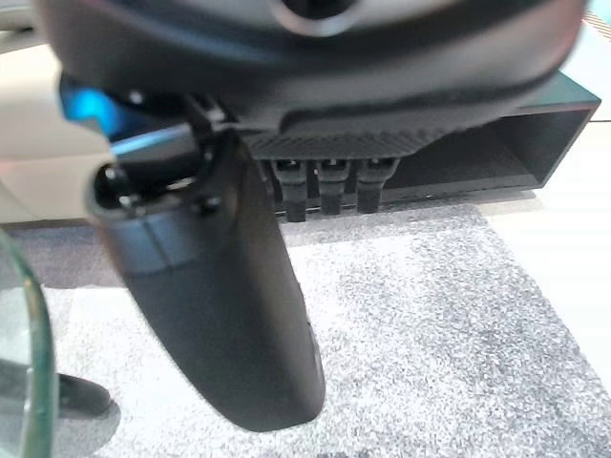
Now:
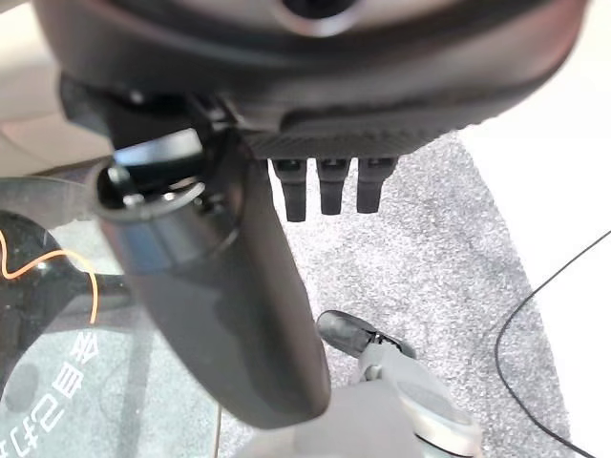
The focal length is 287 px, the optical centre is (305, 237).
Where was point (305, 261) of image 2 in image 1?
hidden
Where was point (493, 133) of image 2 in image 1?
[558, 260]
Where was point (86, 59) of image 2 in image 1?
on the gripper
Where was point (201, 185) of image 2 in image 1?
moved
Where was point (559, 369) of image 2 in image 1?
out of view
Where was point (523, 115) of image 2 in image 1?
[592, 246]
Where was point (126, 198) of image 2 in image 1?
on the gripper
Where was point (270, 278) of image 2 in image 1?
on the gripper
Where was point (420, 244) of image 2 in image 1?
[481, 397]
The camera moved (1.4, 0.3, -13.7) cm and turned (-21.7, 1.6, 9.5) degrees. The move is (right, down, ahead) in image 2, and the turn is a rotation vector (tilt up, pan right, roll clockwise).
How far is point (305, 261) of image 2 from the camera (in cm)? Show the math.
Same point in image 1: hidden, so can't triangulate
Estimated depth ≈ 58.8 cm
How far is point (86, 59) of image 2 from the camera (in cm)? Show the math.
Same point in image 1: it moves with the camera, so can't triangulate
Estimated depth ≈ 4.5 cm
